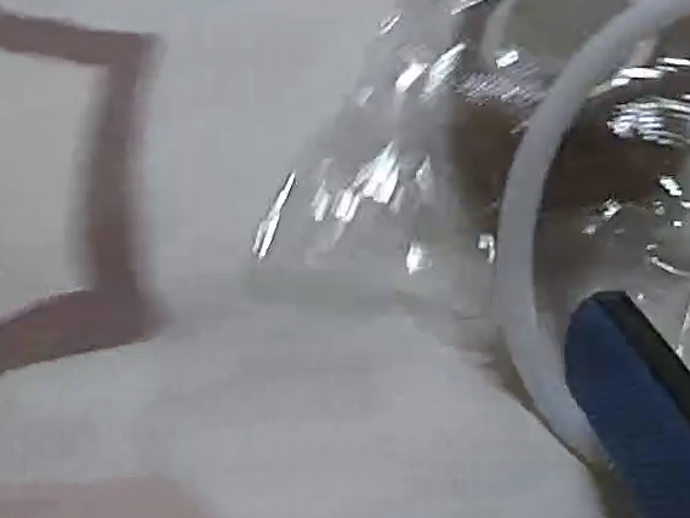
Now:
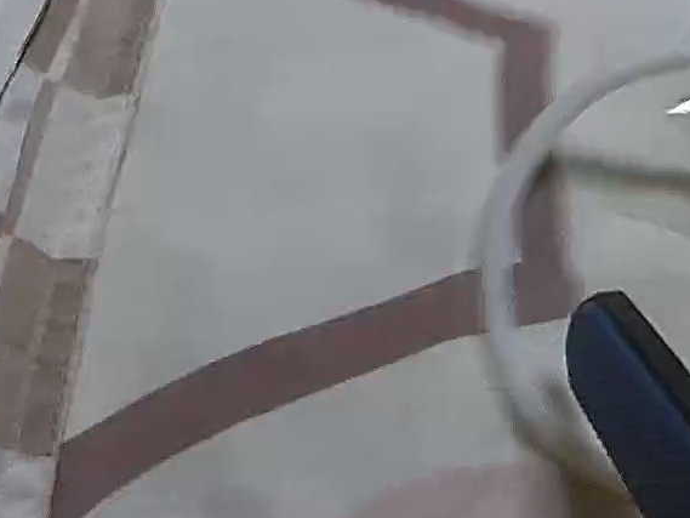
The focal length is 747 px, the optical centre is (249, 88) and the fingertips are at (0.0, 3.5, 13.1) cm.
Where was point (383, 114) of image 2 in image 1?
out of view
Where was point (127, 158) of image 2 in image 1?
out of view
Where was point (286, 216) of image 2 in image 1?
out of view
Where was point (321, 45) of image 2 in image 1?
out of view
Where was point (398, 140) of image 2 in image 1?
[3, 180]
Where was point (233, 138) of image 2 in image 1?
out of view
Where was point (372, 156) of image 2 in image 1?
out of view
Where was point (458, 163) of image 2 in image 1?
[54, 191]
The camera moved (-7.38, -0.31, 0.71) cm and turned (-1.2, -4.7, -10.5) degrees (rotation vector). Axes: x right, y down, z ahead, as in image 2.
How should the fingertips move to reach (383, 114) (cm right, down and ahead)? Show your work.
Same point in image 1: out of view, so can't triangulate
Estimated depth: about 15.2 cm
Right of the camera = (x - centre x) * depth / focal length = (383 - 249) * 15.2 / 747 = 2.7 cm
Down from the camera = (y - centre y) * depth / focal length = (114 - 88) * 15.2 / 747 = 0.5 cm
From the fingertips = (right, down, depth) - fingertips = (2.7, 0.5, 15.2) - (0.0, 3.5, 13.1) = (2.7, -3.0, 2.1) cm
Is that point where the fingertips would close? no
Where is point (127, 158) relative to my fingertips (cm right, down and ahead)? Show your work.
Same point in image 1: out of view, so can't triangulate
Estimated depth: about 15.1 cm
Right of the camera = (x - centre x) * depth / focal length = (127 - 249) * 15.1 / 747 = -2.5 cm
Down from the camera = (y - centre y) * depth / focal length = (158 - 88) * 15.1 / 747 = 1.4 cm
From the fingertips = (right, down, depth) - fingertips = (-2.5, 1.4, 15.1) - (0.0, 3.5, 13.1) = (-2.5, -2.1, 2.0) cm
Is that point where the fingertips would close? no
